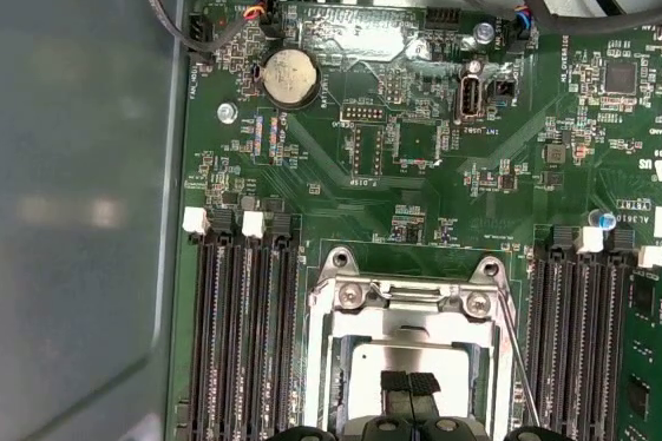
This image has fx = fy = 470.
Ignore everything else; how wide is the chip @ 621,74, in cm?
1.2 centimetres
